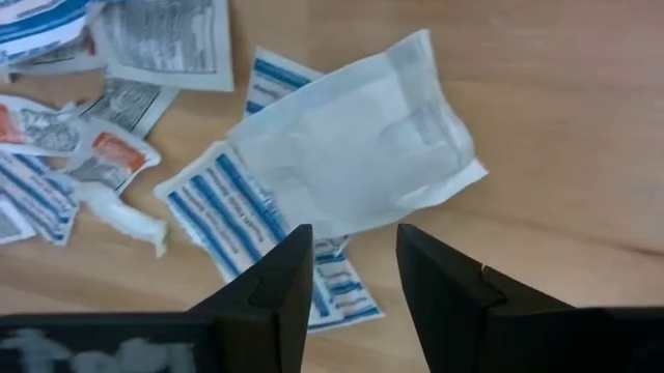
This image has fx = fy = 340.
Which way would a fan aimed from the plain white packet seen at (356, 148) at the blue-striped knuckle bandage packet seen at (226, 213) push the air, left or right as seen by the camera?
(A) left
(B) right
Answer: (A)
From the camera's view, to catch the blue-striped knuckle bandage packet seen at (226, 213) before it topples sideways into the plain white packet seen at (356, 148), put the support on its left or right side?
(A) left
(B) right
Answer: (B)
